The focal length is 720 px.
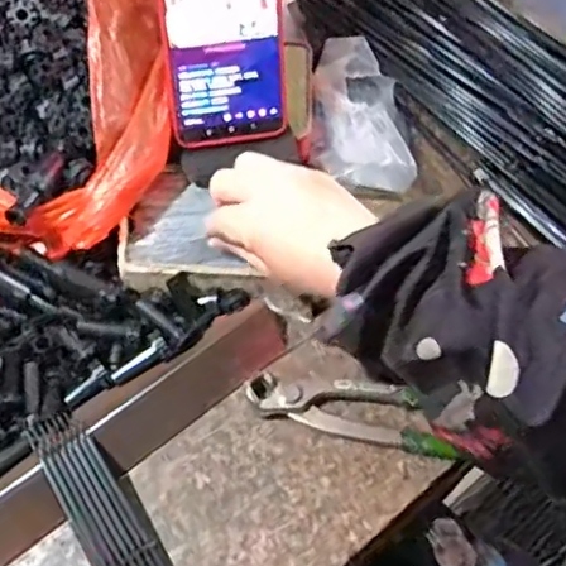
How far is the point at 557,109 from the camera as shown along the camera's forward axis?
1.726 ft

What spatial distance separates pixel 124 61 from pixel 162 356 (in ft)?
0.60

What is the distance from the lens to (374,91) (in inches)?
21.76

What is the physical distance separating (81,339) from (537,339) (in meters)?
0.26

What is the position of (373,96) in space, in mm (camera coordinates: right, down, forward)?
(70, -147, 554)

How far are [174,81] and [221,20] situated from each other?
0.159 ft

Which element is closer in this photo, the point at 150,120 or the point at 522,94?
the point at 150,120

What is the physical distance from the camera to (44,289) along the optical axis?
447mm

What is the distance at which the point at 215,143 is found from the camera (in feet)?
1.56

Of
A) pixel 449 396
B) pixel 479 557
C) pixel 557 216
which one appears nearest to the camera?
pixel 449 396

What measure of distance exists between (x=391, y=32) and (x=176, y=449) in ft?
1.18

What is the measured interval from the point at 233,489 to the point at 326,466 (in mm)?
57

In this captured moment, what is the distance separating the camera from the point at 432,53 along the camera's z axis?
55.5 cm

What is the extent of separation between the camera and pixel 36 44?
0.45 m

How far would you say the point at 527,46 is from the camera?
54.1cm

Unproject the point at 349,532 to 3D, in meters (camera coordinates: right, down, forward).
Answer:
(0.036, 0.137, 0.426)

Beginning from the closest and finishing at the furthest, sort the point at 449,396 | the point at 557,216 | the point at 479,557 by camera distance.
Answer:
the point at 449,396 < the point at 557,216 < the point at 479,557

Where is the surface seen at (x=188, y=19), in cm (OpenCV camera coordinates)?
(-5.9, -16.5, 43.2)

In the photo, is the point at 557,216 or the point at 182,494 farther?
the point at 557,216

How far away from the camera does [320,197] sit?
1.358 ft

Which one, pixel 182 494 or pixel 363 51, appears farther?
pixel 363 51

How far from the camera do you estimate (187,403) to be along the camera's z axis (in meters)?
0.44

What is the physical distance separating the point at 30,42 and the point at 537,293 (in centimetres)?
34.0
